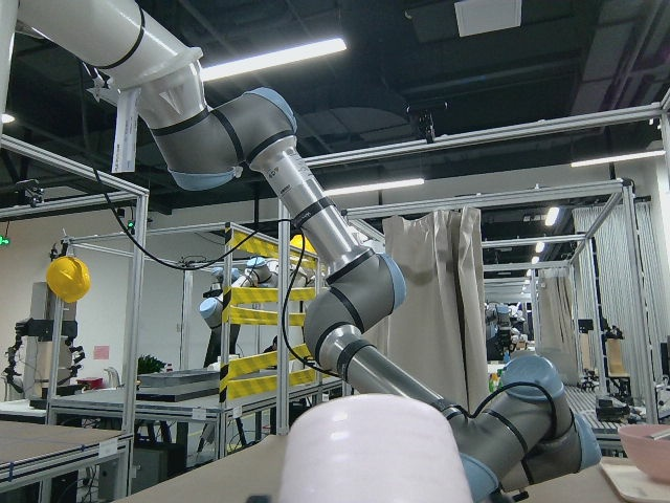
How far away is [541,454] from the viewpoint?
2.178ft

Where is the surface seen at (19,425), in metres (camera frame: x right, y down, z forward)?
(-1.256, 0.697, 1.909)

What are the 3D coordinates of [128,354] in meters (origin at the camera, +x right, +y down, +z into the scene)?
(-0.811, 0.409, 1.888)

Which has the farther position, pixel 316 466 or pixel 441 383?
pixel 441 383

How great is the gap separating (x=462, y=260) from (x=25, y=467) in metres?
1.633

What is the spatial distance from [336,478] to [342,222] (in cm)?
83.5

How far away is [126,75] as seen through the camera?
783 millimetres

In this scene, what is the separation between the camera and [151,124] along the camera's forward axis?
0.871 metres

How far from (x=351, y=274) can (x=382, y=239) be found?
1.670 meters

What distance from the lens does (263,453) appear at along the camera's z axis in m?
1.344

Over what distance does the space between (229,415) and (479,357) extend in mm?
1242

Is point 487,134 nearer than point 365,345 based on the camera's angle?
No

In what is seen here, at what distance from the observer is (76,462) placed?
1512mm

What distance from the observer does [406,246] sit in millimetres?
2135

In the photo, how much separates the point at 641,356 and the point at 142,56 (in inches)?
74.86

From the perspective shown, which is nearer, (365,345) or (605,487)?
(365,345)

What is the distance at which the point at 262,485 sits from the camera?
1053mm

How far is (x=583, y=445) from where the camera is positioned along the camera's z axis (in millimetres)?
668

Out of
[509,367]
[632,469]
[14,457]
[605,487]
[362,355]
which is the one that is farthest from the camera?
[14,457]

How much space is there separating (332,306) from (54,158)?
120.4 centimetres

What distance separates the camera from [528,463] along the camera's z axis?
0.671 meters

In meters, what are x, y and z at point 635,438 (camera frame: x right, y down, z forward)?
(0.641, 0.403, 1.031)

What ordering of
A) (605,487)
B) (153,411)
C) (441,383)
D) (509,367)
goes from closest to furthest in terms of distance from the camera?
(509,367)
(605,487)
(441,383)
(153,411)
